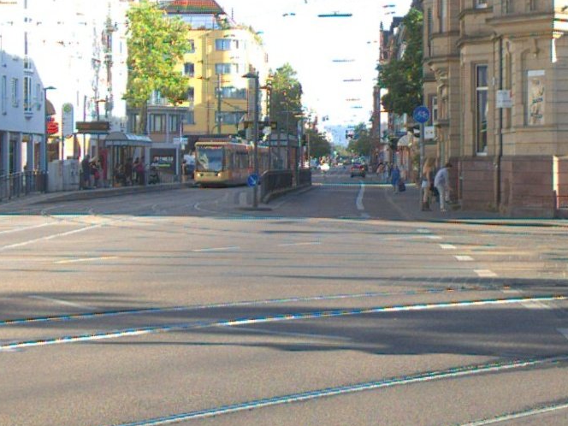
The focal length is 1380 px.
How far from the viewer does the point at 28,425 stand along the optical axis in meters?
8.07

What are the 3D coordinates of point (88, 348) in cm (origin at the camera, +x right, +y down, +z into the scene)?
(-158, 105, 1129)

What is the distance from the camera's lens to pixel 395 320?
1309 cm

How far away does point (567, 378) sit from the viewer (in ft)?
32.3

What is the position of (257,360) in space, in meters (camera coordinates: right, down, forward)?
(-0.20, 1.07, 10.54)

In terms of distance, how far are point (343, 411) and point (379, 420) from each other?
34 cm

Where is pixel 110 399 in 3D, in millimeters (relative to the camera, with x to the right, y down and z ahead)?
(-1098, 1130, 8885)

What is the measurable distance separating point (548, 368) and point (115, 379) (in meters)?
3.16

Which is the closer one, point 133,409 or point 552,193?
point 133,409

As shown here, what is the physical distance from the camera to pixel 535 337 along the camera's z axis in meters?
11.8

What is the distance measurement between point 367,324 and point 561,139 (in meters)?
27.2

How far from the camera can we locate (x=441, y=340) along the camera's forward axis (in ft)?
38.6

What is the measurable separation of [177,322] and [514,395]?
4923mm

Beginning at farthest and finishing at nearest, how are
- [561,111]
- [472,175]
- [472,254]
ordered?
1. [472,175]
2. [561,111]
3. [472,254]

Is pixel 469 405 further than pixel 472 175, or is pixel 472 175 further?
pixel 472 175

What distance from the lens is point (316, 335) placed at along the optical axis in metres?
12.0

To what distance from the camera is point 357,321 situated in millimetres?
13059

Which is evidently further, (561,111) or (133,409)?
(561,111)

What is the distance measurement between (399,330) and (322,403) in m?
3.46

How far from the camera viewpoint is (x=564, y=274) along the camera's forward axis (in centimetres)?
1870

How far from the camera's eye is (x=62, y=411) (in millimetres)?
8475

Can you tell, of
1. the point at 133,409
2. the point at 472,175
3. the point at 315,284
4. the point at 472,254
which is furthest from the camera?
the point at 472,175

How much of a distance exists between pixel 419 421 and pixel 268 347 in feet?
11.2
